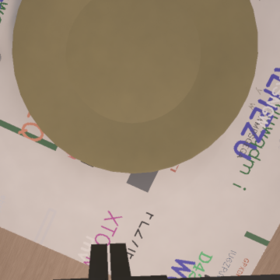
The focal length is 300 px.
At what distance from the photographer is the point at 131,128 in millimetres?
356

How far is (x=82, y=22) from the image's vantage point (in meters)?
0.336

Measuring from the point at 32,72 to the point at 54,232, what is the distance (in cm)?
19.7

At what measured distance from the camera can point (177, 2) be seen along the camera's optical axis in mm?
346

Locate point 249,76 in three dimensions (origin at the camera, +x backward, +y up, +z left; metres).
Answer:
(-0.349, 0.070, -0.119)

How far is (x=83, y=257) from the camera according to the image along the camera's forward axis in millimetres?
375

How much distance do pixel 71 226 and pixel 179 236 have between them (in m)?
0.136

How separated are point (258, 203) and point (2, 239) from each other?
90.4cm

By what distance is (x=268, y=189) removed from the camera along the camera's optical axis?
391mm

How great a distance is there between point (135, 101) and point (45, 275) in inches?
35.86

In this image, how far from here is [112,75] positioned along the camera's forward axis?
0.347 m

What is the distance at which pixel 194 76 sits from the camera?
0.359 m

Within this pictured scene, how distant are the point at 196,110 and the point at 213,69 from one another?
0.162 ft

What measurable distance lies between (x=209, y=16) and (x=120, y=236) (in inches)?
10.99

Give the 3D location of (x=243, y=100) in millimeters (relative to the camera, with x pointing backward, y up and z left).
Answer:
(-351, 45, -113)

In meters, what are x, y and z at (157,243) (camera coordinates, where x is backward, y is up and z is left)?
(-0.384, -0.131, -0.021)

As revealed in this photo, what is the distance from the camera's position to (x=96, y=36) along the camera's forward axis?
340mm

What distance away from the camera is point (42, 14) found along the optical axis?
0.320 m
